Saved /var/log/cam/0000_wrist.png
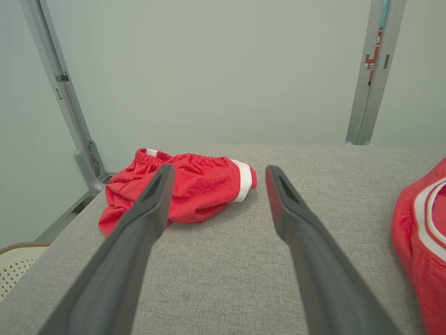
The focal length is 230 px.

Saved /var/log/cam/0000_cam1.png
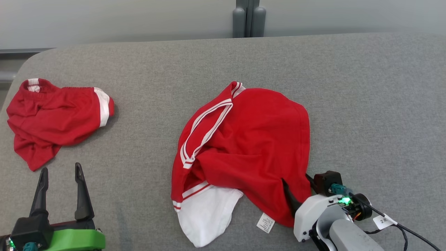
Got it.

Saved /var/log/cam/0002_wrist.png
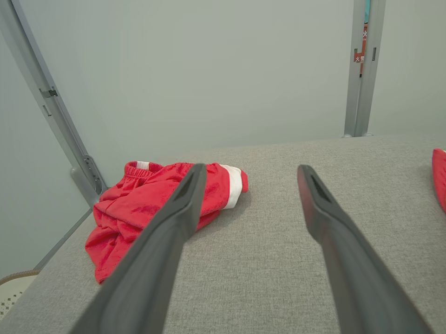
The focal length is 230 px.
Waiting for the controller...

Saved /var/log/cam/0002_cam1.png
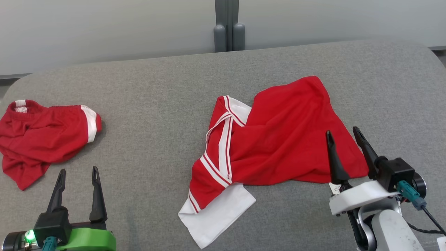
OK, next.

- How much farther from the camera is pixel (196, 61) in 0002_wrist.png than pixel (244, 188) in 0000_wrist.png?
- 38.5 cm
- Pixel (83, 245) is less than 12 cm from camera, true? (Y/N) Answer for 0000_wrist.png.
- N
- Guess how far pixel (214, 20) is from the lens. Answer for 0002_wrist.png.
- 60.1 cm
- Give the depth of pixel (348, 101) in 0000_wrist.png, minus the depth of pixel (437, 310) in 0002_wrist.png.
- 51.5 cm
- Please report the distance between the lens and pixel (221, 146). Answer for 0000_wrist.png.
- 47.5 cm
